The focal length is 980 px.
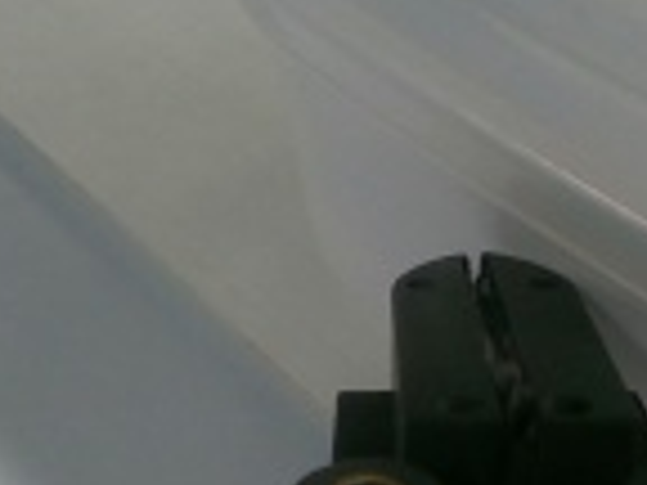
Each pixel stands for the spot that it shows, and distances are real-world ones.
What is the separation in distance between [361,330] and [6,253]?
0.079 meters

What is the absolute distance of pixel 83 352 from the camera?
0.580 ft

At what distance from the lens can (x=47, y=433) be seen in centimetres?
16.7

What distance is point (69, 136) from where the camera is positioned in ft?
0.620

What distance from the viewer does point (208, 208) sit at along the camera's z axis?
0.174 metres

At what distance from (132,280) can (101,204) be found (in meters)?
0.017

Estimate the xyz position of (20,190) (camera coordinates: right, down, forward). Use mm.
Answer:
(-61, -10, 203)

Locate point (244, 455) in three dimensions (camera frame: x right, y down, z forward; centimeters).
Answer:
(-1.3, 3.5, 16.1)

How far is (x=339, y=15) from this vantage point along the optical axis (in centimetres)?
10.8

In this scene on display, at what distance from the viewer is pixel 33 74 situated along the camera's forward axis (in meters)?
0.201

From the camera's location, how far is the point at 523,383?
0.268 ft

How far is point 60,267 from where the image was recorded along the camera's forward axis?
189 millimetres

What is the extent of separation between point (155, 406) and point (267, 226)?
0.036 metres

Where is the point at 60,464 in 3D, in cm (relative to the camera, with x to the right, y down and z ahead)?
(-4.3, 3.7, 16.3)

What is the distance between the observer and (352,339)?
0.152 metres

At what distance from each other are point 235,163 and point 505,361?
10.2cm

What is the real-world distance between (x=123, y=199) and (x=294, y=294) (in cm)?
3.9
